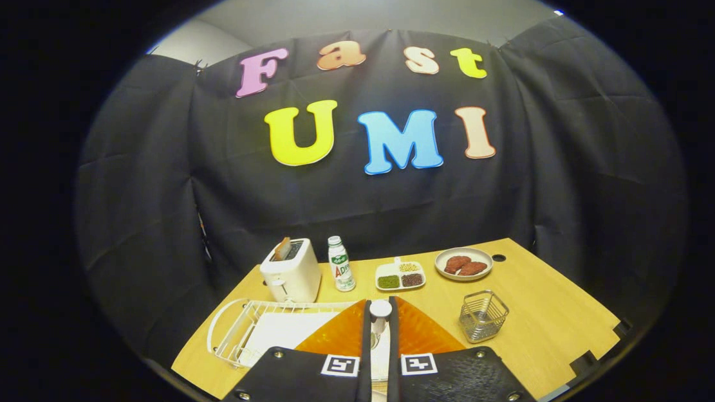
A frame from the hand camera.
Given the spot at (398, 190) and the spot at (327, 363), the farther one from the lens is the spot at (398, 190).
From the spot at (529, 90) to the spot at (433, 358) it is 1.38 metres.
Depth-wise, of the spot at (450, 228) and the spot at (477, 260), the nearer is the spot at (477, 260).
The spot at (524, 298) is at a depth of 0.35 metres.
